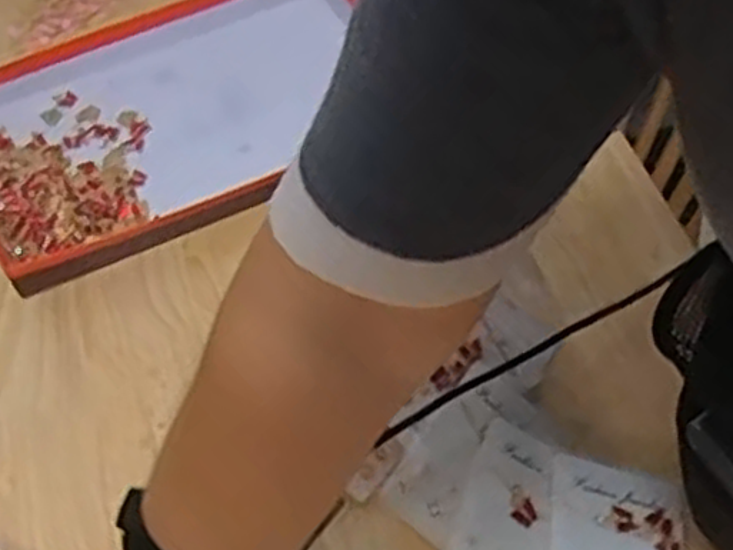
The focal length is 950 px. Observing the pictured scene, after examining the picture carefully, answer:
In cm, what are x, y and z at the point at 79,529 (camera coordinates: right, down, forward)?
(-17.2, 15.2, 57.5)

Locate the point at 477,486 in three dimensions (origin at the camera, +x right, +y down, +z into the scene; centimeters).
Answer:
(6.4, 12.2, 54.4)

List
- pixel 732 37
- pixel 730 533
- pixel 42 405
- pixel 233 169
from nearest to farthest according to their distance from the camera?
pixel 732 37, pixel 730 533, pixel 42 405, pixel 233 169

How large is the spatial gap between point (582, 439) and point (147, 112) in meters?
0.439

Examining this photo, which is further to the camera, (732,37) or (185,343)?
(185,343)

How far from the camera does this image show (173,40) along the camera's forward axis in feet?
2.671

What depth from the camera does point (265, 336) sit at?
356 millimetres

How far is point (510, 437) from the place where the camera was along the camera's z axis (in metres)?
0.559

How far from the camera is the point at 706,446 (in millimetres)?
438

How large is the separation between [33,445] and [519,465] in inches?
12.01

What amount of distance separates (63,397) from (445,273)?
0.384m

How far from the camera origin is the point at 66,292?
68.2 cm

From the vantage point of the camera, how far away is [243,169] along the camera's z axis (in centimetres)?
75.5

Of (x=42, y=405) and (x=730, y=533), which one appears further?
(x=42, y=405)

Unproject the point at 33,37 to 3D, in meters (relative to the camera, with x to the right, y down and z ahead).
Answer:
(-0.297, -0.212, 0.854)

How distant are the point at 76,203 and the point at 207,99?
14.4 centimetres

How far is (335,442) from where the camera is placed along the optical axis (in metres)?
0.365

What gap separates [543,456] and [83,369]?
30.9 cm

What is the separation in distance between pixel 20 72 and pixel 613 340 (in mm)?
522

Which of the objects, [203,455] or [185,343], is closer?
[203,455]

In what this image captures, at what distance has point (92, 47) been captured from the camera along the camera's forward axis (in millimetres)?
799

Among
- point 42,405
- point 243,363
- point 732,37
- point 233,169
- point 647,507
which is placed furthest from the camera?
point 233,169

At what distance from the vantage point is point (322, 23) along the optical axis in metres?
0.820
